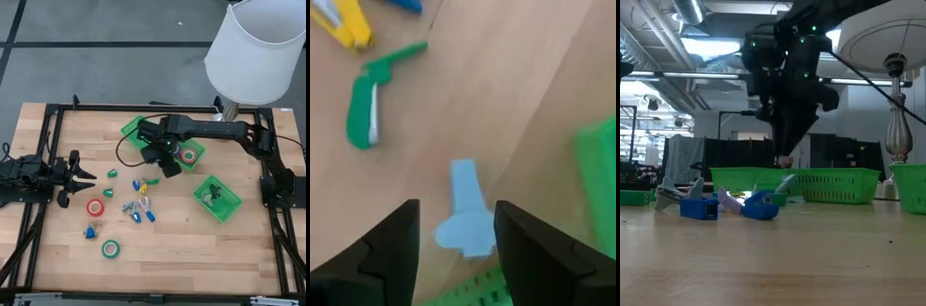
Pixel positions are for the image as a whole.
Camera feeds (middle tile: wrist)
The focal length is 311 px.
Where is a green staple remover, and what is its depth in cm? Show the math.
Position in the image: (367, 100)
Endpoints: (350, 142), (397, 50)
Apparent span = √((397 − 350)² + (142 − 50)²) = 103 px
True span ≈ 5.6 cm
Distance = focal length × true span / apparent span = 311 × 5.6 / 103 = 16.9 cm
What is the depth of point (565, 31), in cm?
17.1
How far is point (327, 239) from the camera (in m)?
0.19
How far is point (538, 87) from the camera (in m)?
0.17
